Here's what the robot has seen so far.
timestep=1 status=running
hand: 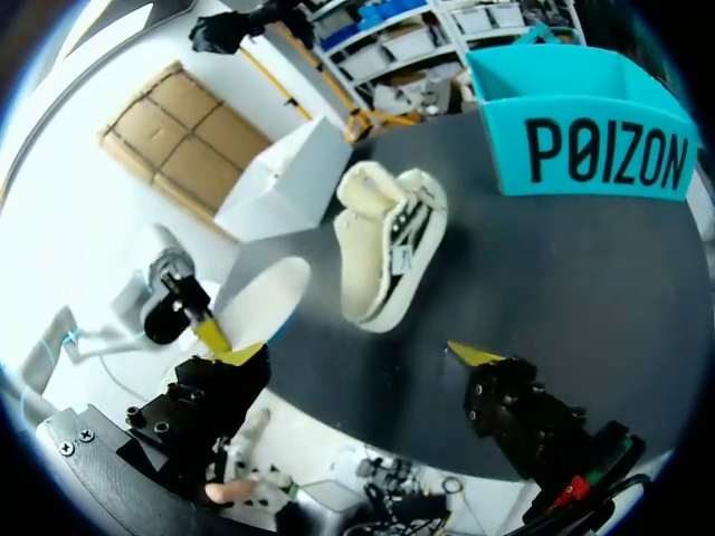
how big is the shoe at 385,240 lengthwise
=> Roughly 199 millimetres at its longest.
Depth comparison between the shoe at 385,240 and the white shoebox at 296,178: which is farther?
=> That would be the white shoebox.
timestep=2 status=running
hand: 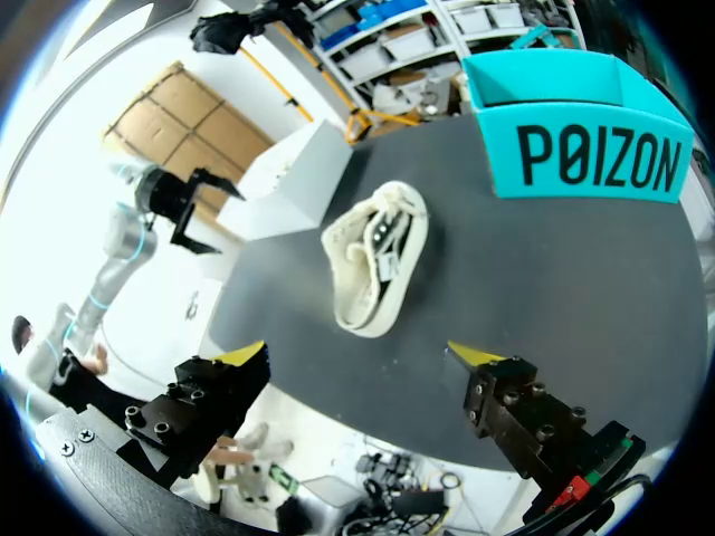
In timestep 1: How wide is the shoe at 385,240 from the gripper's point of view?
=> Best guess: 133 millimetres.
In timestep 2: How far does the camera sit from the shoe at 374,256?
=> That's 294 millimetres.
